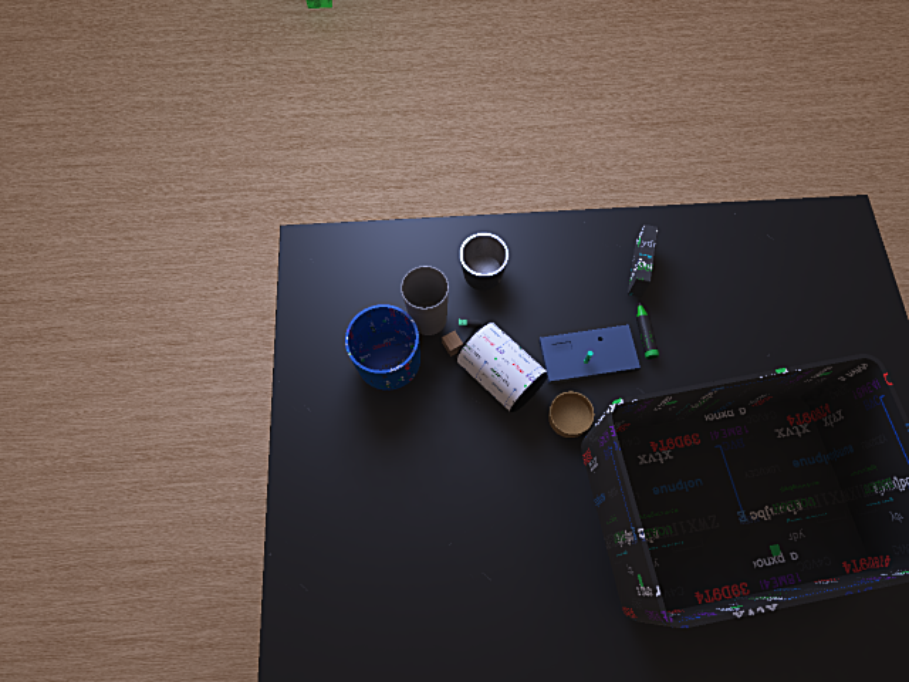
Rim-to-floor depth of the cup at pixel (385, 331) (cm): 8.3 cm
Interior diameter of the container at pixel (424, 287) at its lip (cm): 6.1 cm
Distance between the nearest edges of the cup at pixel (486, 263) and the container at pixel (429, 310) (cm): 4.6 cm
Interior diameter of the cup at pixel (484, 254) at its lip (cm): 6.4 cm
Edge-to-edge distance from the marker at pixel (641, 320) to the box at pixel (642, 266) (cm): 1.4 cm
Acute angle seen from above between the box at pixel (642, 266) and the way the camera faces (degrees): 15°
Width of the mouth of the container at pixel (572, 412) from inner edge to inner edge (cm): 5.7 cm
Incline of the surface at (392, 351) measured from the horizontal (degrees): 0°
